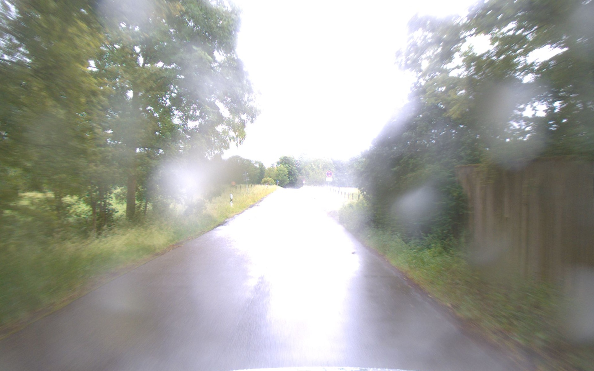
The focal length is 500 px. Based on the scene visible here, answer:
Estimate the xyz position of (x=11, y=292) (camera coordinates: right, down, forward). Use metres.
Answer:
(-3.51, 1.26, 6.04)

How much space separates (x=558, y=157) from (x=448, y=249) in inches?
155

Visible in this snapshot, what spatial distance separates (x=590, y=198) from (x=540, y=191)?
4.33 feet

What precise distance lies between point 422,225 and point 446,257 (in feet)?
7.27

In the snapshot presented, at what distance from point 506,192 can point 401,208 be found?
316 cm

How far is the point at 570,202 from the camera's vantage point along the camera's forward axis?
23.4 feet

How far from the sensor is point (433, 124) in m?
13.3

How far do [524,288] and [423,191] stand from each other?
4724mm

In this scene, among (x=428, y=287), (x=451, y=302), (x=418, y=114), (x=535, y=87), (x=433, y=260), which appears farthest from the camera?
(x=418, y=114)

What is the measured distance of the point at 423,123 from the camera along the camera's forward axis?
13.3 m

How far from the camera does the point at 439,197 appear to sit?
11.4 metres

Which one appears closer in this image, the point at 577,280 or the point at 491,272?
the point at 577,280

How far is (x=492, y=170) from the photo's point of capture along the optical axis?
9032 millimetres

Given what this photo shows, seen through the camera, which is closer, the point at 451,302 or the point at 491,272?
the point at 451,302

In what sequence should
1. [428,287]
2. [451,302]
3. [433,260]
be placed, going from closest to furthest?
[451,302] < [428,287] < [433,260]

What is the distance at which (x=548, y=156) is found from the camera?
8064 mm

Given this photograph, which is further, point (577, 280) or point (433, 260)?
point (433, 260)

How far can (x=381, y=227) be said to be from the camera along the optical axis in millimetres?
14801

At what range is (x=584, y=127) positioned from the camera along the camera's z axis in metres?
5.25

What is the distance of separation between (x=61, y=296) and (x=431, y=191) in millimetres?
7991

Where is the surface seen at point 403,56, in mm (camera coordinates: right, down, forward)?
(1666, -1966, 8156)

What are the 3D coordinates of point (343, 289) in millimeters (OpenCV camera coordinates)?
(628, 1528, 7496)

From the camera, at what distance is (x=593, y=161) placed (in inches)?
234
